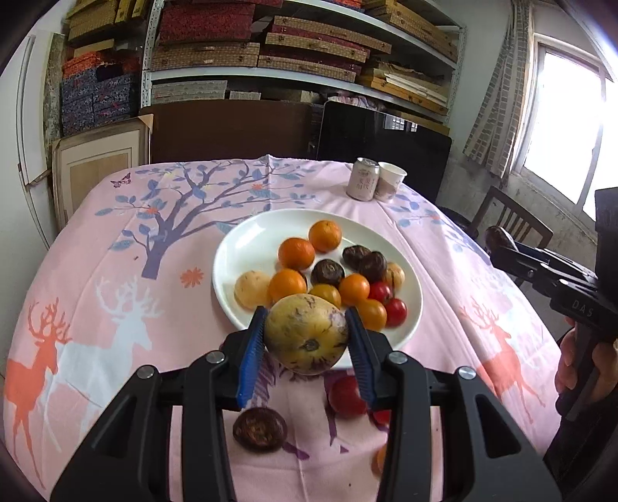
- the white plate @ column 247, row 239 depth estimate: 31.1 centimetres.
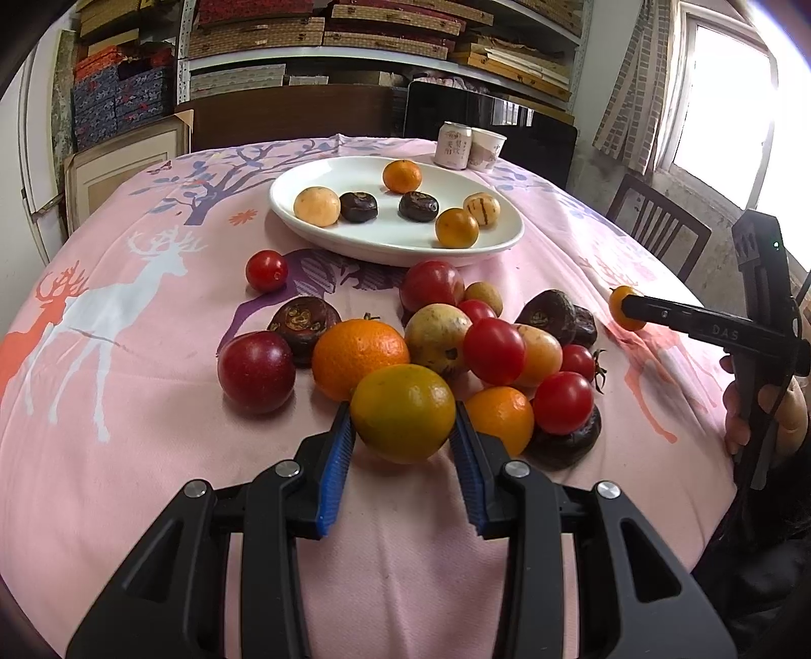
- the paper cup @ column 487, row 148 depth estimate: 50.9 centimetres.
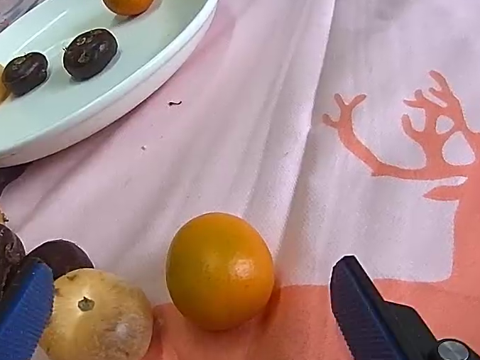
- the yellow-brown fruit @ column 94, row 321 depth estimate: 13.3 centimetres.
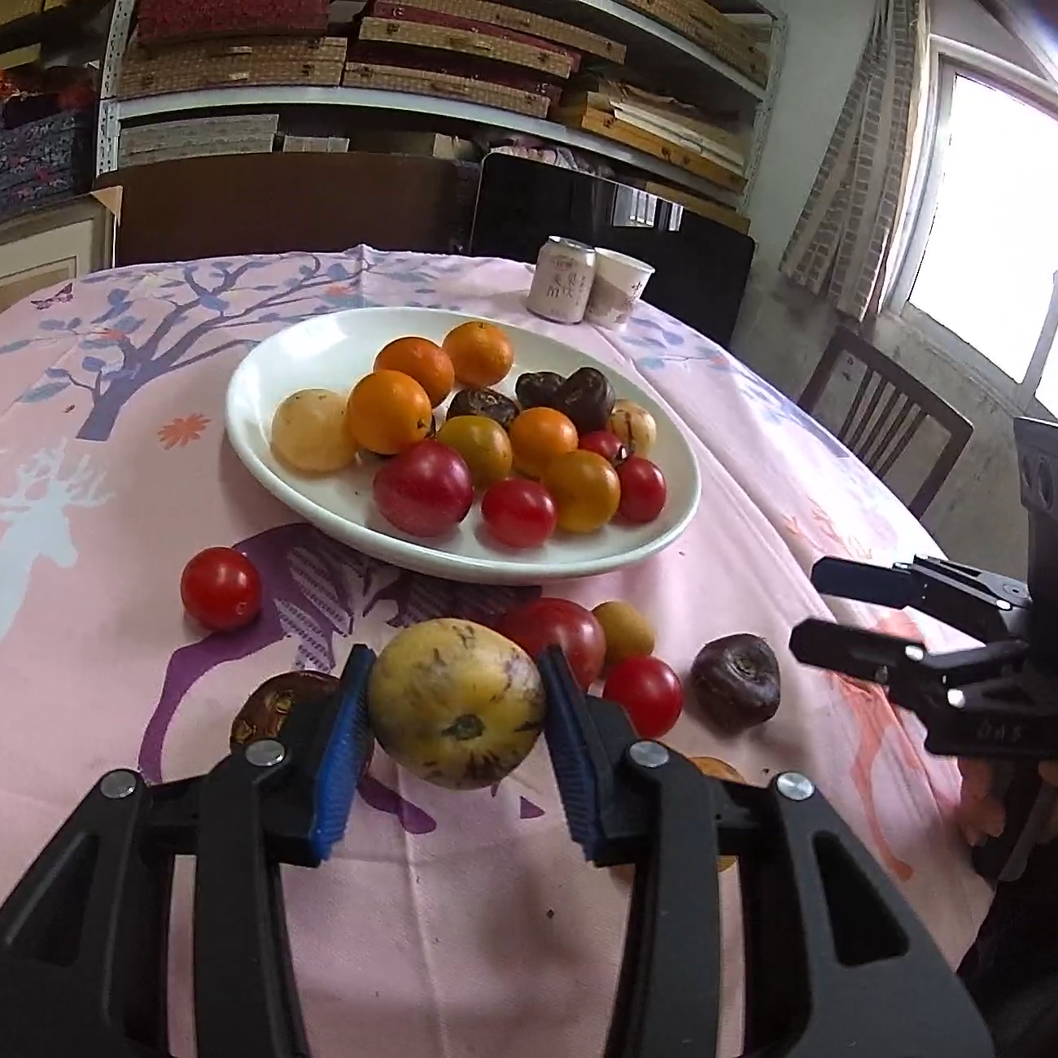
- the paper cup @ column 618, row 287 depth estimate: 48.6 centimetres.
